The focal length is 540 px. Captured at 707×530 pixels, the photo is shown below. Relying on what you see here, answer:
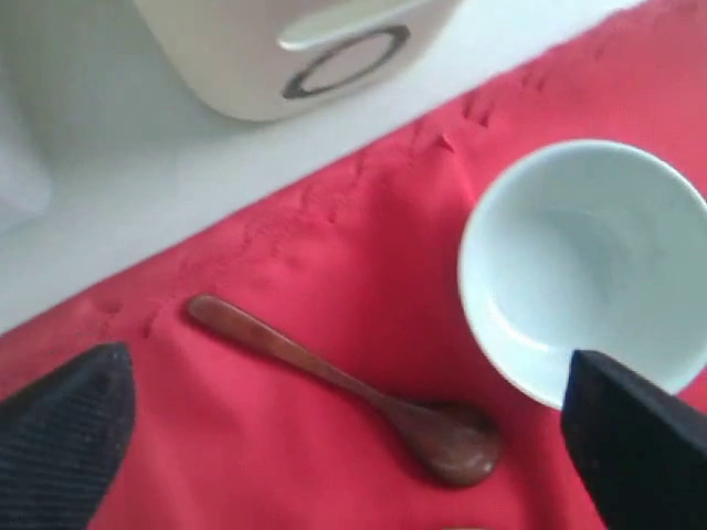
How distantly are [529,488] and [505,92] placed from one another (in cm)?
20.8

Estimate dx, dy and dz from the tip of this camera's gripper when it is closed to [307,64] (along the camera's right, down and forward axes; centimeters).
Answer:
(-2.1, -10.8, 11.7)

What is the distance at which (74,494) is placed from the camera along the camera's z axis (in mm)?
96

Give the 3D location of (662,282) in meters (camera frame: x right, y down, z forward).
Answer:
(0.153, 0.021, 0.271)

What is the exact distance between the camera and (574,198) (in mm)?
279

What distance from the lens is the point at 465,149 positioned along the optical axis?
28.7 centimetres

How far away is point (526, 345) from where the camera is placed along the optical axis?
279mm

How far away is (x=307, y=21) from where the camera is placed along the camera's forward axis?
19.8 cm

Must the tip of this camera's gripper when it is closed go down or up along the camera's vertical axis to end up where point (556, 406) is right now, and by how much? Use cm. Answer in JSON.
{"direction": "down", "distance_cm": 3.9}

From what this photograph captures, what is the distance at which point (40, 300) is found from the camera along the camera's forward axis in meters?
0.274

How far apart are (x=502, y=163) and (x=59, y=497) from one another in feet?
0.830

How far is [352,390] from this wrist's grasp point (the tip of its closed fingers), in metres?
0.160

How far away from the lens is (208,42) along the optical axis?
0.621 feet

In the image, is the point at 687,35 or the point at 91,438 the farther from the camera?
the point at 687,35

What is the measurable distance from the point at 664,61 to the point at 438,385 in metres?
0.220

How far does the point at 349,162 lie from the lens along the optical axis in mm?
289

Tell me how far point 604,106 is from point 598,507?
0.817ft

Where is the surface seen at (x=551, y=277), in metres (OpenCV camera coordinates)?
(0.106, 0.020, 0.290)

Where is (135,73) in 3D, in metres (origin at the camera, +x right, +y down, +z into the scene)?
(-0.117, -0.090, 0.297)

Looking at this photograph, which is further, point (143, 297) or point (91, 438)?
point (143, 297)

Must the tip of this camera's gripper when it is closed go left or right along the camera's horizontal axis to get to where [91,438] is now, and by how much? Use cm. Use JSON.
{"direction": "left", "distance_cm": 5.0}

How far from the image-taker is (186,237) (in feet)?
0.913

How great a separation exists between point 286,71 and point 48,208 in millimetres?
147

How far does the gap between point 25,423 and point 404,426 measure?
213 mm
